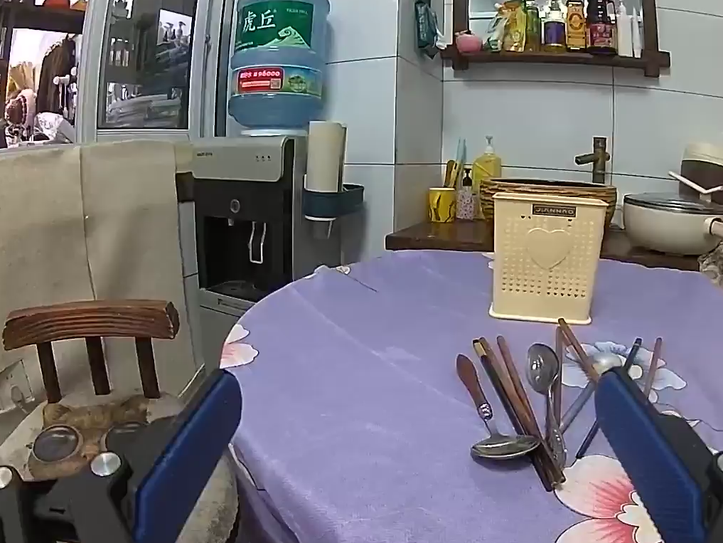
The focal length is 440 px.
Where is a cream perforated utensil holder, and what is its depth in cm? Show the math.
Location: (548, 238)
Opposite edges: (494, 254), (597, 261)
Apparent size = √((597 − 494)² + (261 − 254)²) = 103 px
Actual size ≈ 13.0 cm
Distance = focal length × actual size ÷ apparent size = 440 × 13.0 ÷ 103 = 55.5 cm
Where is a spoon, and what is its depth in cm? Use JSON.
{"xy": [496, 447], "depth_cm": 26.8}
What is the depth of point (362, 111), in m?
1.170
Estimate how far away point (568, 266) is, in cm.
51.4
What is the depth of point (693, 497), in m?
0.059
